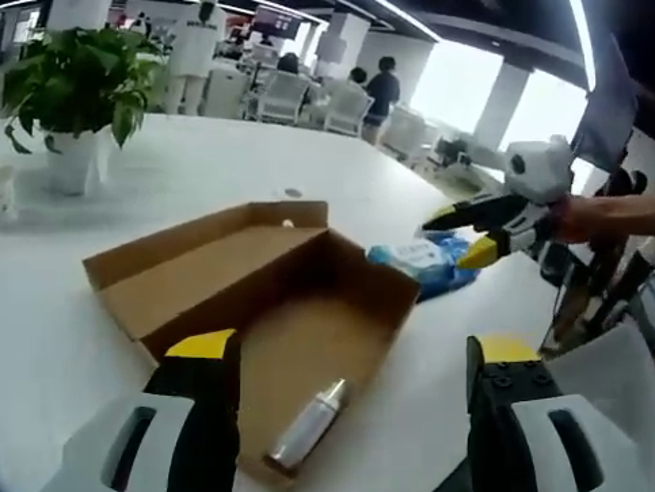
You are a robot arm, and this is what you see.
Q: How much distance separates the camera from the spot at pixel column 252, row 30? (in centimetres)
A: 253.8 cm
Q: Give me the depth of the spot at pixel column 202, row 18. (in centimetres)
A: 177.2 cm
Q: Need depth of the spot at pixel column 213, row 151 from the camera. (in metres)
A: 0.711 m
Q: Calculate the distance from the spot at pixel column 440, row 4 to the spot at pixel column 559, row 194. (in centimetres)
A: 557.2 cm
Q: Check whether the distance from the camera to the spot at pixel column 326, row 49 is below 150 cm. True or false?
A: False
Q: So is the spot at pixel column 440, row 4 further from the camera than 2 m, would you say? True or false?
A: True
